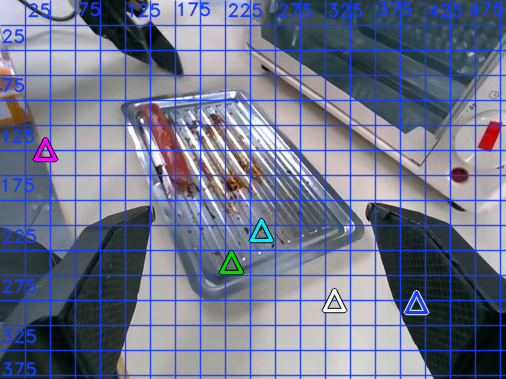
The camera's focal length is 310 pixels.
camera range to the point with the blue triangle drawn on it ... 7.6 cm
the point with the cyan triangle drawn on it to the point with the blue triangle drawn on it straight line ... 17.8 cm
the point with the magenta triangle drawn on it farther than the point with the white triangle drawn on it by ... 6.7 cm
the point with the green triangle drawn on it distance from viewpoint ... 22.5 cm
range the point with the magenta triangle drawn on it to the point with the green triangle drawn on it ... 21.4 cm
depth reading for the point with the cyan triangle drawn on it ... 25.1 cm
